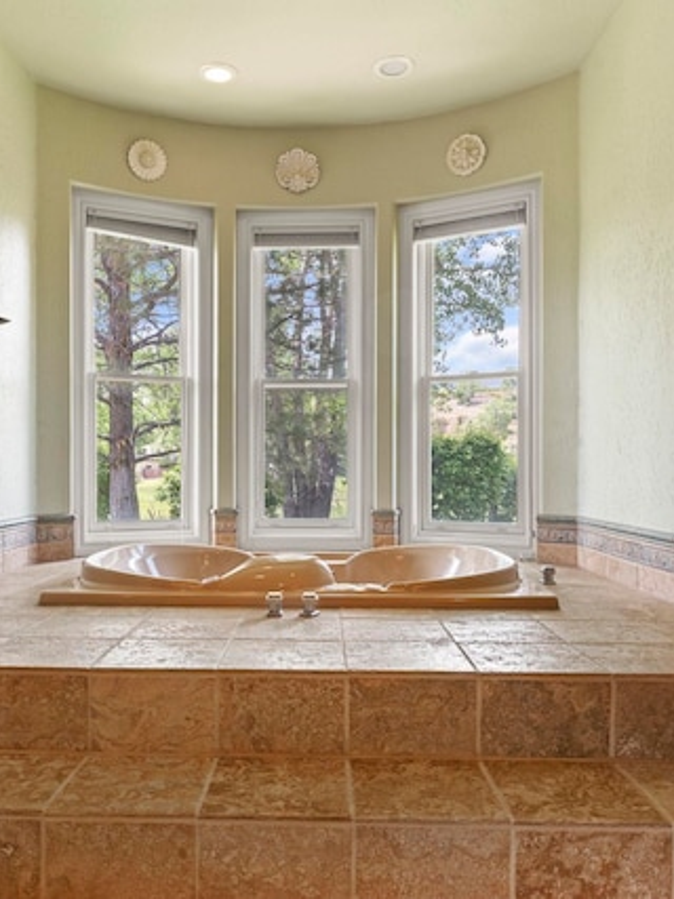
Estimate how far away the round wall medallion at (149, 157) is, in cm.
332.6
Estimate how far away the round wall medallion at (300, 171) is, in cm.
343.9
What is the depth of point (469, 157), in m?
3.281
